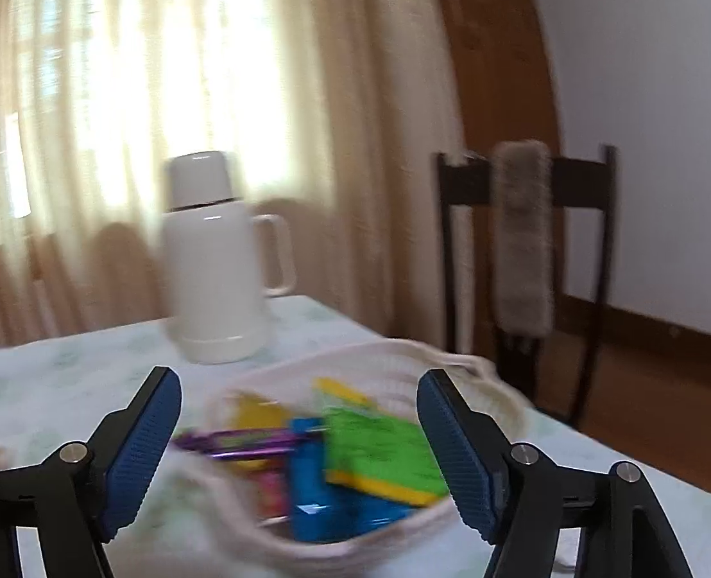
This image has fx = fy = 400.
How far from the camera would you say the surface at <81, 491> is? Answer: Depth: 0.057 meters.
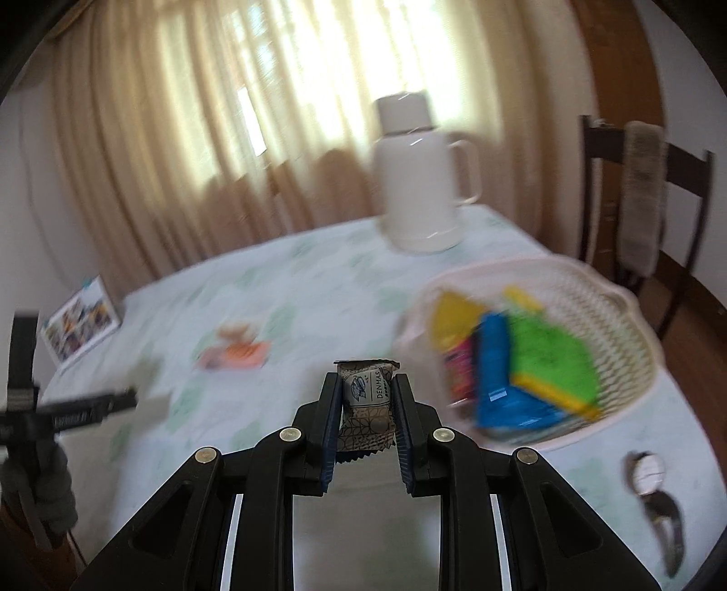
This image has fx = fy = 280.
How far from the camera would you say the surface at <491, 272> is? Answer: Depth: 0.220 meters.
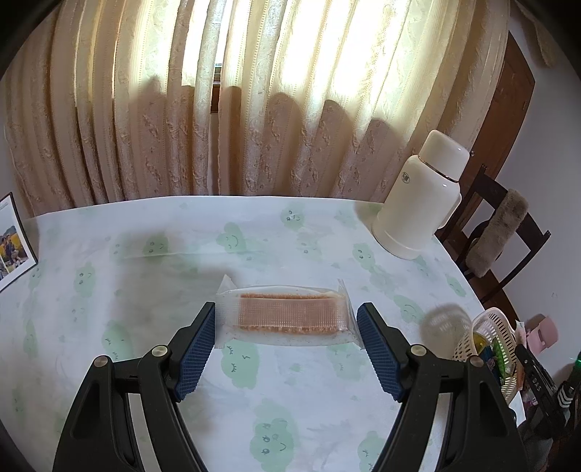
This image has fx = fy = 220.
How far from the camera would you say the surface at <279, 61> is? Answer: Depth: 0.556 meters.
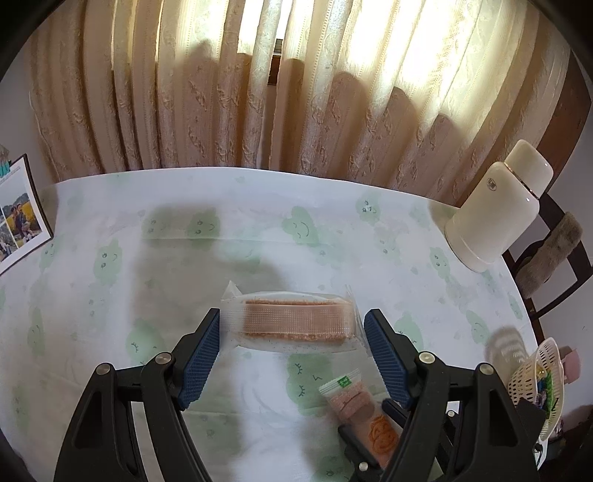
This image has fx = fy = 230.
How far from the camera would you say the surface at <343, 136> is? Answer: Depth: 0.741 meters.
